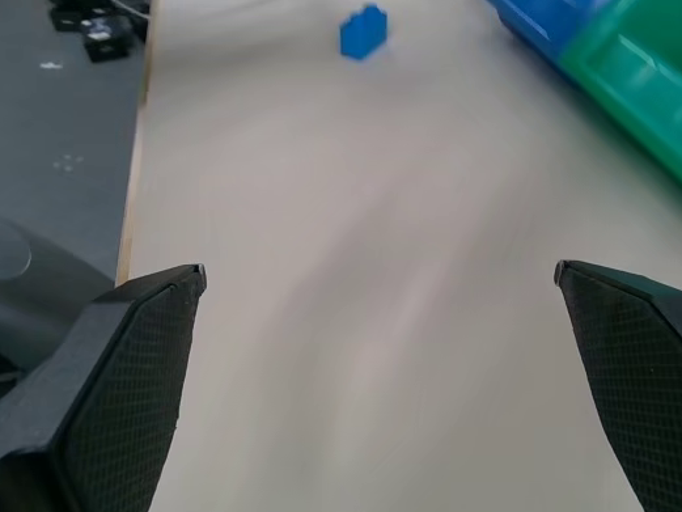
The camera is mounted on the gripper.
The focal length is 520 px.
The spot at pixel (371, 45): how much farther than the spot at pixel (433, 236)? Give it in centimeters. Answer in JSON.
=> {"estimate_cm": 9.4}
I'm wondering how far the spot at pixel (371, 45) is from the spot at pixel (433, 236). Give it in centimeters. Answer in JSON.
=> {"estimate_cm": 15.0}
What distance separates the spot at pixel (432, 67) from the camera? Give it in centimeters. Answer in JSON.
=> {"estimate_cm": 29.0}
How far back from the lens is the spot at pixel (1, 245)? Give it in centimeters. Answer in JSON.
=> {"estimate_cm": 37.7}
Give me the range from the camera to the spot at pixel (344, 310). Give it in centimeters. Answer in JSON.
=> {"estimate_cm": 18.0}
